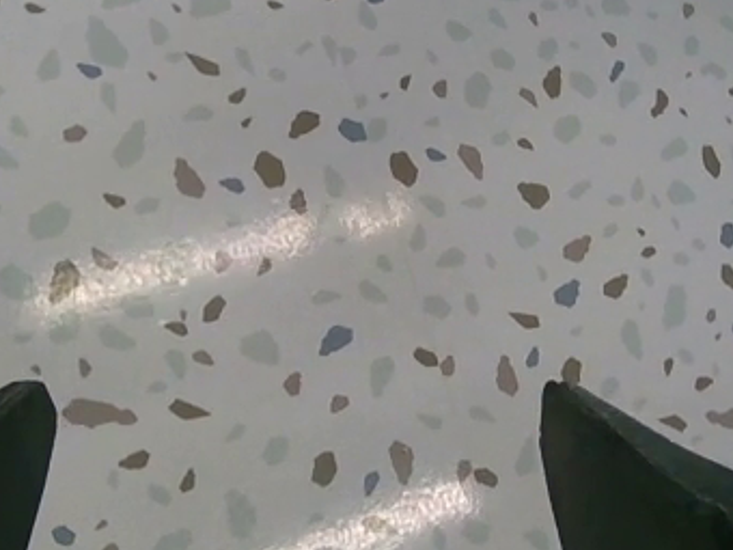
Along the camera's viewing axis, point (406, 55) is 44.7 centimeters out.
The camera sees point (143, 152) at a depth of 38.8 centimeters.
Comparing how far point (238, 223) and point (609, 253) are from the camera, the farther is point (609, 253).
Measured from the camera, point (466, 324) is 43.4 centimeters away.
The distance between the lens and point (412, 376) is 41.9 centimeters.
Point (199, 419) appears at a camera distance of 37.8 centimeters.
